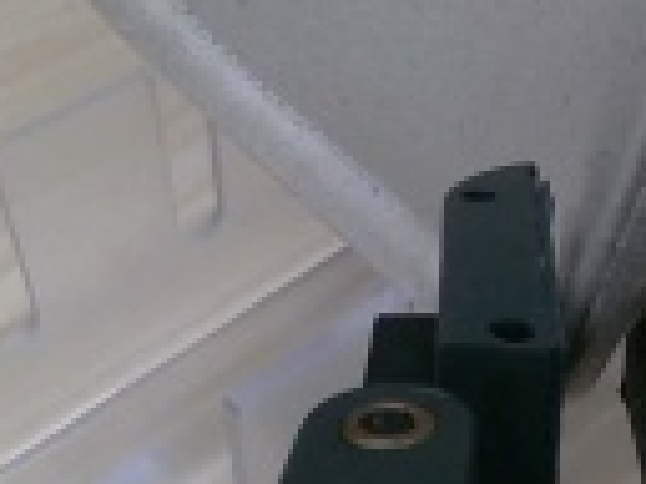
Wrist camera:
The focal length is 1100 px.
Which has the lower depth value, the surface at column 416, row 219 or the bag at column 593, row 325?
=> bag at column 593, row 325
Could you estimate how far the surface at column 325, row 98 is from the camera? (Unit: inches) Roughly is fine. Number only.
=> 6
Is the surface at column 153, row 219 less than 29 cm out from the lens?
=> yes
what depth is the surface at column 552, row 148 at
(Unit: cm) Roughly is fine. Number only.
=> 11
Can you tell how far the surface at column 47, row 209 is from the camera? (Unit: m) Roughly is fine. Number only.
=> 0.19
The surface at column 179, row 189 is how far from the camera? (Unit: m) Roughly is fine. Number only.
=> 0.21
